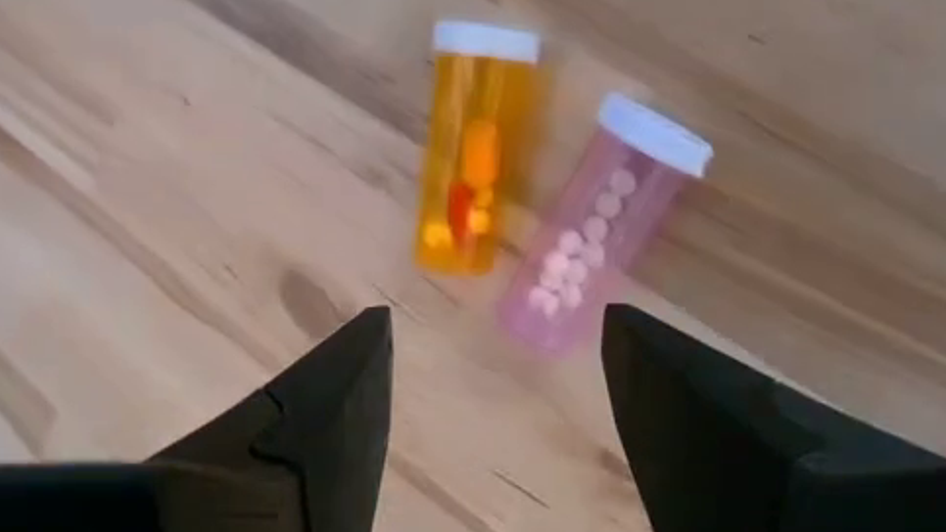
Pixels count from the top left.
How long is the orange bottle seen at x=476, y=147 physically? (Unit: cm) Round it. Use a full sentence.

Taking its longest dimension, the orange bottle seen at x=476, y=147 measures about 7 centimetres.

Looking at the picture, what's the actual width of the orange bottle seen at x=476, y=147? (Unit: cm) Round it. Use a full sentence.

Side to side, the width of the orange bottle seen at x=476, y=147 is about 3 centimetres.

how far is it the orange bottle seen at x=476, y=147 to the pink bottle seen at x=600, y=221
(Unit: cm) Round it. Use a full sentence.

From the orange bottle seen at x=476, y=147 to the pink bottle seen at x=600, y=221 it is 4 centimetres.

